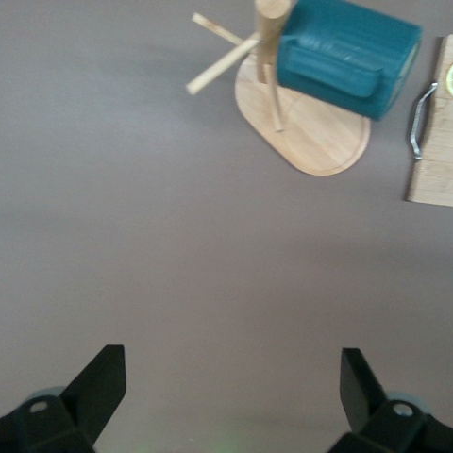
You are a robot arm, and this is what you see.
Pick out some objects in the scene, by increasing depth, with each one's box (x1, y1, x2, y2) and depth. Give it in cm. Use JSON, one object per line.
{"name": "teal mug", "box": [277, 0, 422, 120], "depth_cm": 27.1}
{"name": "wooden cutting board", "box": [235, 56, 371, 176], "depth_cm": 54.4}

